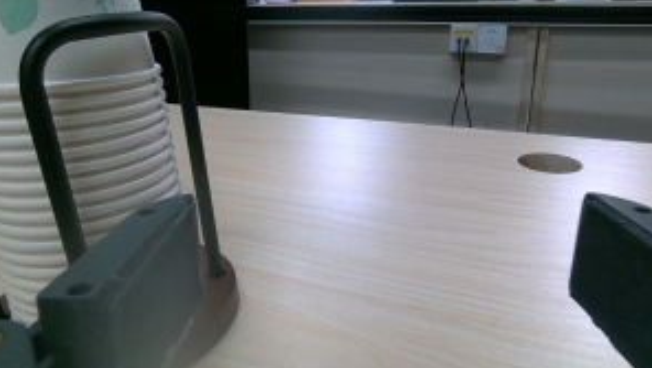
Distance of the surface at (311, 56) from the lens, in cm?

164.9 cm

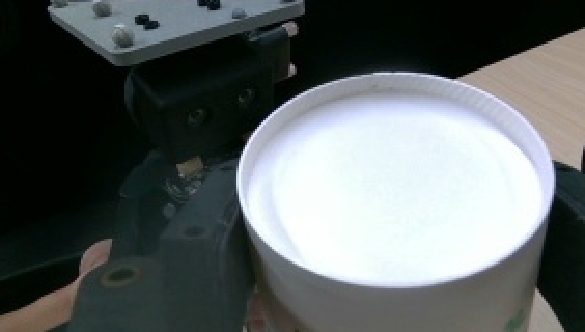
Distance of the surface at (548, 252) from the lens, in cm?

8.2 cm

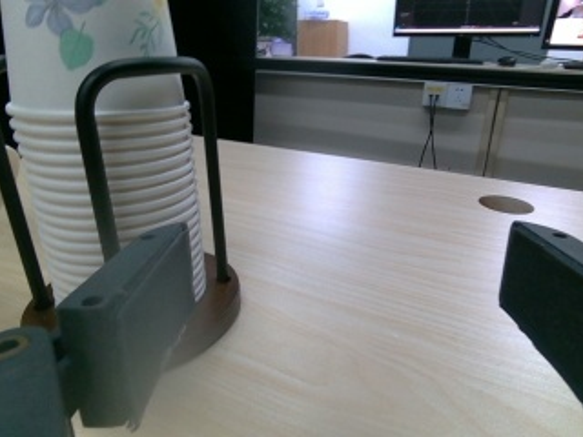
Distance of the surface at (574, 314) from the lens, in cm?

7.3 cm

